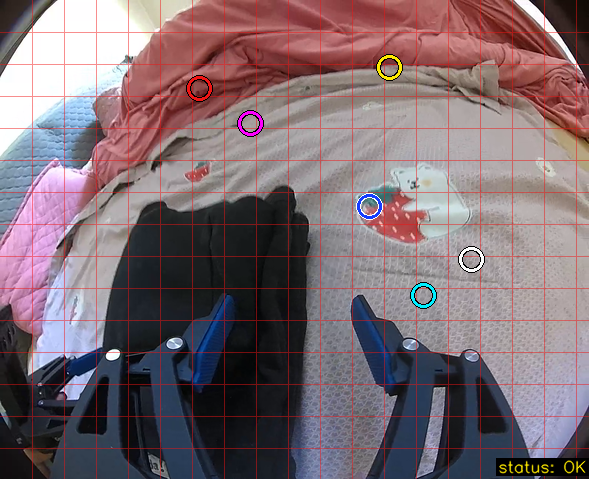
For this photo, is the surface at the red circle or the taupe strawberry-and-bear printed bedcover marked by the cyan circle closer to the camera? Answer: the taupe strawberry-and-bear printed bedcover marked by the cyan circle
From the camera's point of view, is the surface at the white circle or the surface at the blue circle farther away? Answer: the surface at the blue circle
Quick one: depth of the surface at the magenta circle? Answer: 0.351 m
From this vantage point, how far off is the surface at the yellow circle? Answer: 0.272 m
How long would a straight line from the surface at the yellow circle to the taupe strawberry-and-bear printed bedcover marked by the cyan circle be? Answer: 0.373 m
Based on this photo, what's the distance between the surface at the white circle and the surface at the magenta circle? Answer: 0.375 m
